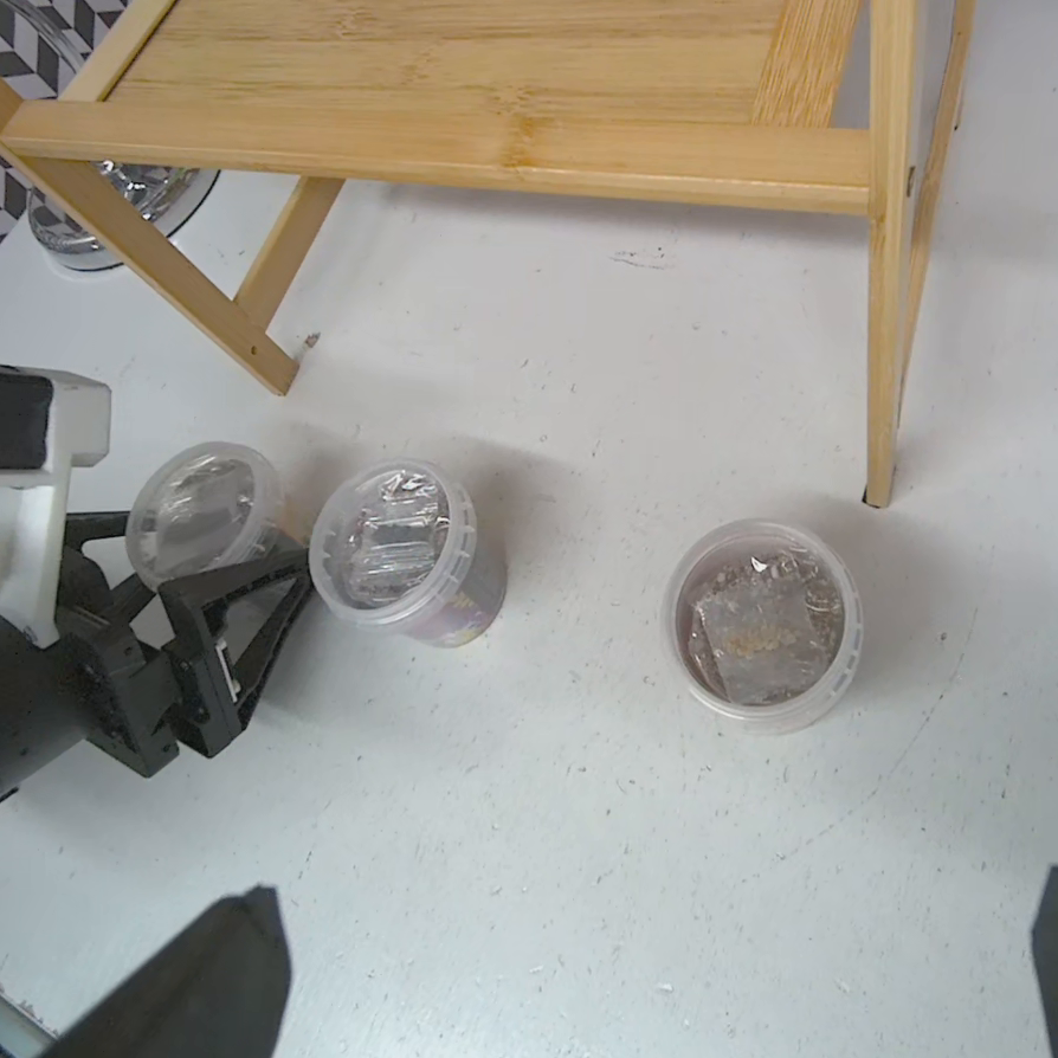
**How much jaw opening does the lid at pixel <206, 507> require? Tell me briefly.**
2.8 inches wide.

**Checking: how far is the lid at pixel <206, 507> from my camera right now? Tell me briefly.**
Roughly 13.7 inches from the viewpoint.

